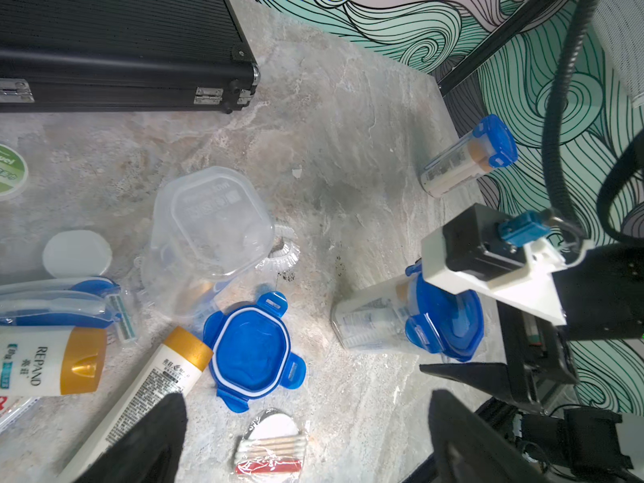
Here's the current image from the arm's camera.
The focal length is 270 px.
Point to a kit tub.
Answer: (372,318)
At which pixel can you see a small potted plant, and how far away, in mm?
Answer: Not visible
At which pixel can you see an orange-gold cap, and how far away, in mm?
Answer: (189,348), 233 millimetres
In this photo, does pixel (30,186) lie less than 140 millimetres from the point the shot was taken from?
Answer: No
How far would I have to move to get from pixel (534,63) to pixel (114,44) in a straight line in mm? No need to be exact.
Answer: 849
